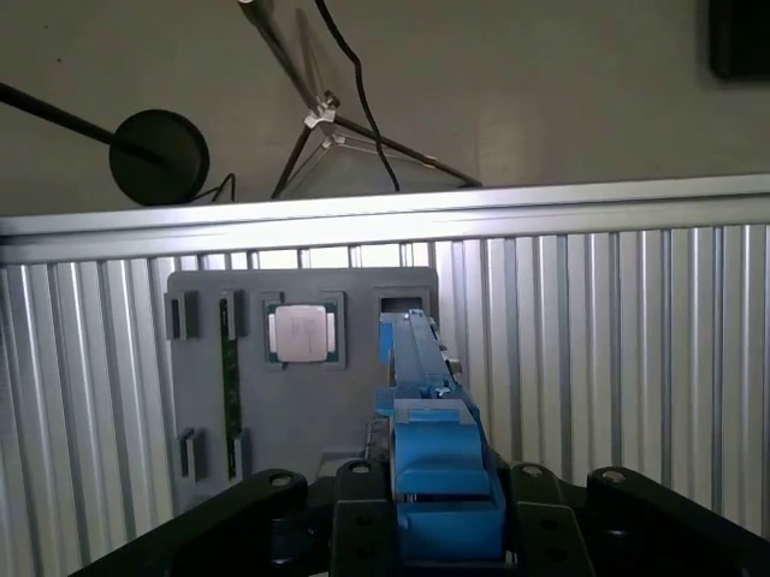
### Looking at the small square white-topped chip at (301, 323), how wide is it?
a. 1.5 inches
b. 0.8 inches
a

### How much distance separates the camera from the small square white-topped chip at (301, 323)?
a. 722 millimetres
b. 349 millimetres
b

